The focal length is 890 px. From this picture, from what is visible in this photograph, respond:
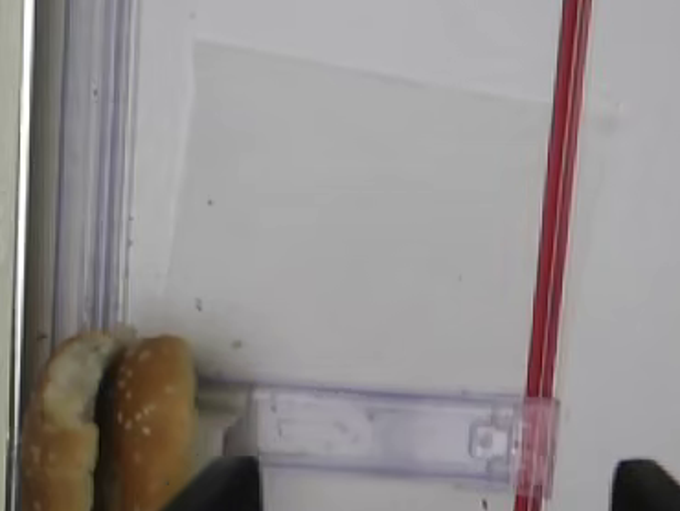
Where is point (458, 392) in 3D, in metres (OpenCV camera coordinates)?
(0.045, 0.052, 0.338)

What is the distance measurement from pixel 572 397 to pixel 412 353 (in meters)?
0.064

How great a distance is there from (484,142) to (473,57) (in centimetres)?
3.1

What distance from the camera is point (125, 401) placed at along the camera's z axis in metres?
0.274

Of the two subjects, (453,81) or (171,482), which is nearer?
(171,482)

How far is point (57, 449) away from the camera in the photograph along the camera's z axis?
0.254 m

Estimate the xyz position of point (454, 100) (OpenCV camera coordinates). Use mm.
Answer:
(42, -57, 330)

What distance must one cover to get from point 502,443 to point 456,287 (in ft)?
0.207

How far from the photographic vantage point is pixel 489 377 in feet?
1.104

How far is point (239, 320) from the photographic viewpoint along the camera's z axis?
340mm

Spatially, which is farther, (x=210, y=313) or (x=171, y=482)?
(x=210, y=313)

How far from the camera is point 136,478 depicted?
265mm

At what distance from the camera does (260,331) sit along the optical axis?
13.37 inches

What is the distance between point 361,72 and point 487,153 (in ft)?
0.181

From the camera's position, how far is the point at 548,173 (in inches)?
13.01

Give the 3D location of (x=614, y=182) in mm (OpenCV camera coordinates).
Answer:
(103, -27, 329)

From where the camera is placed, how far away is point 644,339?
0.333 meters

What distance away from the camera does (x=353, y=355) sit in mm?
339

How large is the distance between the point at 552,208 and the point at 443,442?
0.322ft

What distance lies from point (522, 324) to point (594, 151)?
70 mm
